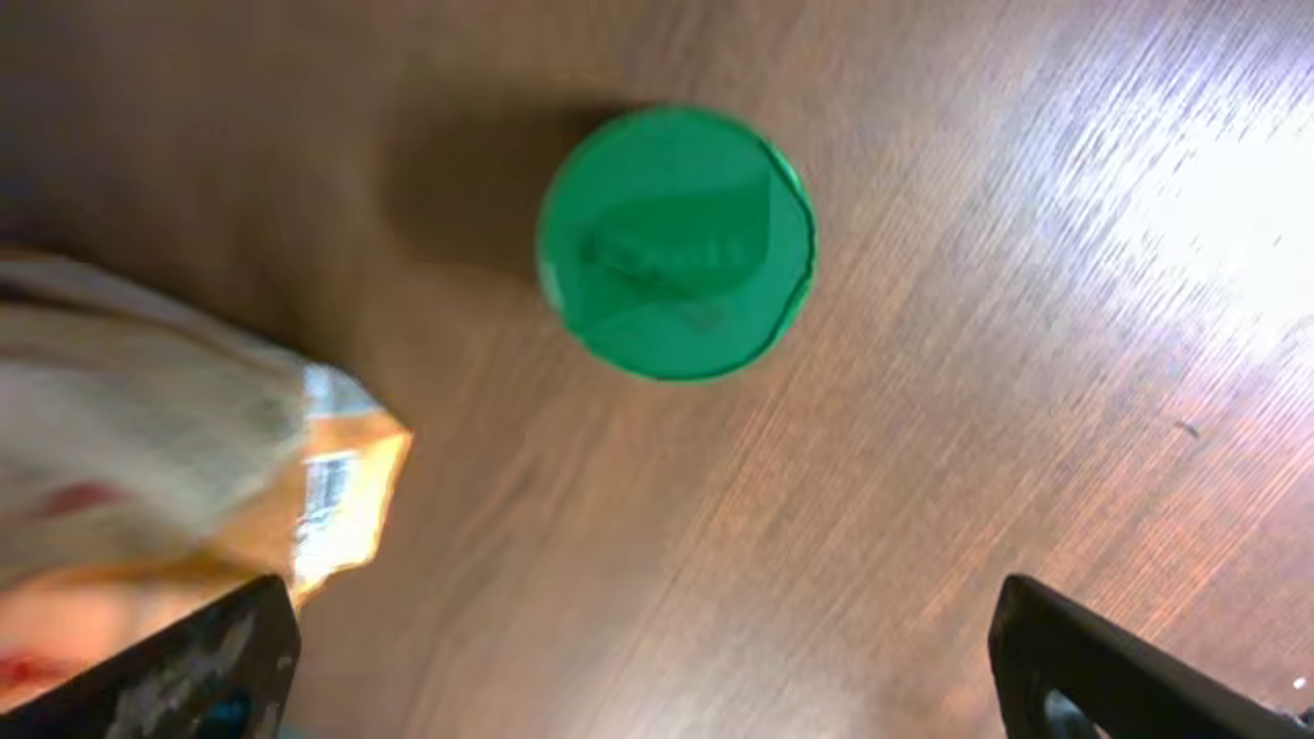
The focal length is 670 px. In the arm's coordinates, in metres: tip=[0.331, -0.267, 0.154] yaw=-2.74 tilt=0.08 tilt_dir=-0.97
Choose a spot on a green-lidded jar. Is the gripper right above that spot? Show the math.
Green-lidded jar: at (674, 243)
Going straight down, the gripper lands at: (660, 309)
Offset right in the image ≈ 0.003 m
Offset up in the image ≈ 0.039 m
Image right, in the arm's axes = (cos(yaw), sin(yaw)) = (cos(-2.74), sin(-2.74)) = (-0.920, -0.391)
Image up, in the arm's axes = (-sin(yaw), cos(yaw)) = (0.391, -0.920)
Move = offset right × image right + offset up × image up = 0.003 × (-0.920, -0.391) + 0.039 × (0.391, -0.920) = (0.012, -0.037) m
New position = tip + move = (0.331, -0.267) + (0.012, -0.037) = (0.343, -0.304) m
Length of the move = √(0.012² + (-0.037)²) = 0.039 m
Lined up (within 0.02 m)? 0.039 ≥ 0.02, so no
